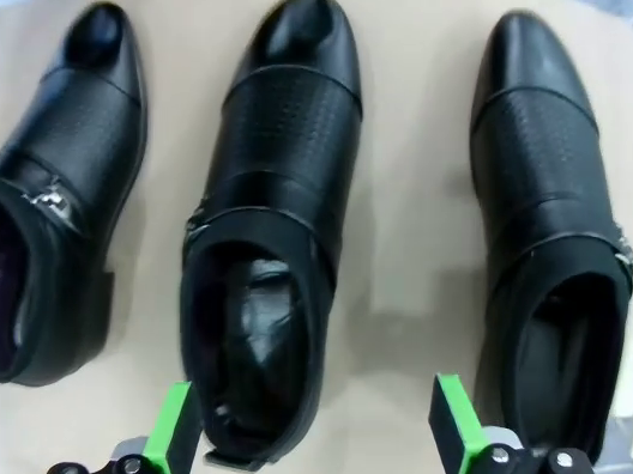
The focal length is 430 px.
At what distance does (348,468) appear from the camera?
267 mm

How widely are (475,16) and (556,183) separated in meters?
0.151

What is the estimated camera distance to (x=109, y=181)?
0.830ft

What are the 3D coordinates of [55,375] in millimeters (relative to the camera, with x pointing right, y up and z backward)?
(-167, -86, -235)

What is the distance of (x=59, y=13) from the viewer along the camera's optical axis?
0.301 metres

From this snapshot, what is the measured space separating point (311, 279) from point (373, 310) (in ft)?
0.323

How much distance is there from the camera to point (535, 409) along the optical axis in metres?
0.202

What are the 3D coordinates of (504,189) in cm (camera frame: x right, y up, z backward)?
(9.2, 2.4, -20.1)

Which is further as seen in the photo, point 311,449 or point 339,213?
point 311,449

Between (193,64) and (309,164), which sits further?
(193,64)

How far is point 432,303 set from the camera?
0.857ft

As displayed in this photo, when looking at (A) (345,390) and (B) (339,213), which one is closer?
(B) (339,213)

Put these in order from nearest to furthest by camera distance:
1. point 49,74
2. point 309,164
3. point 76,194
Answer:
point 309,164
point 76,194
point 49,74

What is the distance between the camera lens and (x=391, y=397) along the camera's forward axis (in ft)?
0.866

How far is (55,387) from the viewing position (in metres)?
0.298

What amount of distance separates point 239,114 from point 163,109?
93 mm

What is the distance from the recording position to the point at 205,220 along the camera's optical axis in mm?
191

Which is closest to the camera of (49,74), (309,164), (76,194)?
(309,164)

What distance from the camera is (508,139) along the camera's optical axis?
20.5 cm

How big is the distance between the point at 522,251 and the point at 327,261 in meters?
0.087

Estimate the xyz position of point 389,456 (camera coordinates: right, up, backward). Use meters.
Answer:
(0.049, -0.146, -0.263)

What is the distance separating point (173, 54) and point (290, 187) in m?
0.174

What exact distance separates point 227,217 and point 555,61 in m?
0.200
